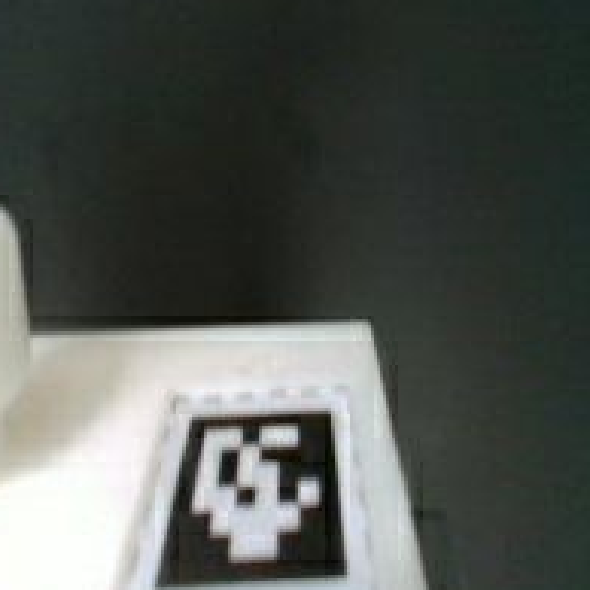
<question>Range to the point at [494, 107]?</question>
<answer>12.9 cm</answer>
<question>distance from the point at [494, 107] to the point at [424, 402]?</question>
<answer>5.3 cm</answer>
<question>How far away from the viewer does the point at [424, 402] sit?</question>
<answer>14.8 cm</answer>
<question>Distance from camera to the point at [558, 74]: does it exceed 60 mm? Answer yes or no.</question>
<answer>yes</answer>
